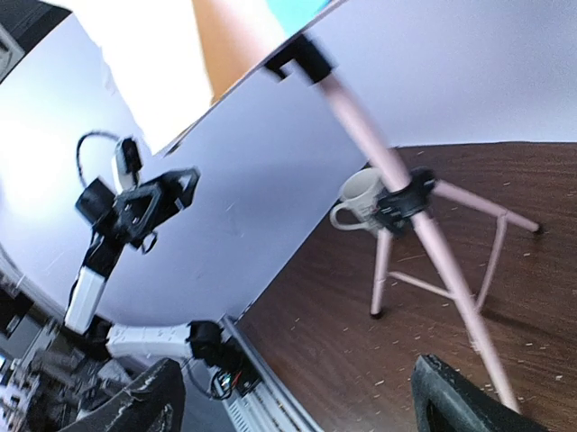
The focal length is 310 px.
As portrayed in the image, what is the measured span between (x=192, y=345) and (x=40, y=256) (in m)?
0.48

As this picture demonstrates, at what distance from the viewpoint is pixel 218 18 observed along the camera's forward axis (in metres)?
0.14

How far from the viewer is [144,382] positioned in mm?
73

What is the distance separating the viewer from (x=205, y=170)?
2.599 feet

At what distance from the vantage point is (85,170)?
642 mm

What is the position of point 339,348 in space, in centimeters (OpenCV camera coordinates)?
(8.7, 25.0, 52.6)

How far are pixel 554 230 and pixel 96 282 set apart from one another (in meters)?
0.80

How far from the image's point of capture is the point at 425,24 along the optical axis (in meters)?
0.52

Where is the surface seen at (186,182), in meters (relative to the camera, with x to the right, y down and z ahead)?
(-0.160, -0.048, 0.442)

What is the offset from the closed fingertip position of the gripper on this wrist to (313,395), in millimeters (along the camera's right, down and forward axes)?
(35, 270, 388)

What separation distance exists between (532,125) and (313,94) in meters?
0.64

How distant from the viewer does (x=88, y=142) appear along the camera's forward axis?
0.64 m

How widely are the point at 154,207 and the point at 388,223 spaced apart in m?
0.29

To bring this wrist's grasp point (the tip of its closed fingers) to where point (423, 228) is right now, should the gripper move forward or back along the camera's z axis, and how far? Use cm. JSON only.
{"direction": "forward", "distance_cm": 15.3}

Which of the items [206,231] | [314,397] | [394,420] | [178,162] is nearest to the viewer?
[394,420]

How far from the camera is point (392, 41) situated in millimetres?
613

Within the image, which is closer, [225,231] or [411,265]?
[411,265]

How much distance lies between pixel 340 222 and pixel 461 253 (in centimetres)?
37.8

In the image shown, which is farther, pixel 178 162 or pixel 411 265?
pixel 178 162

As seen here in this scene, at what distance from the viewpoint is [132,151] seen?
414 mm

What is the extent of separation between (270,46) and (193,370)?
85.7 centimetres

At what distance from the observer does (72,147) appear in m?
0.62

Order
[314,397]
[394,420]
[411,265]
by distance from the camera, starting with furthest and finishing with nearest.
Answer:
[411,265] > [314,397] > [394,420]

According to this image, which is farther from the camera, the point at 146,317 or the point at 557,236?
the point at 146,317

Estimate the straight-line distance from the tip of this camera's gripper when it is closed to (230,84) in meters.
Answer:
0.14

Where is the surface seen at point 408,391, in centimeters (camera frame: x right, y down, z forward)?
(17.1, 26.3, 37.6)

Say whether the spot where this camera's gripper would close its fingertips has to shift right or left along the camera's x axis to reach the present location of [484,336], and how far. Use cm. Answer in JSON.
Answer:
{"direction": "right", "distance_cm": 18.1}
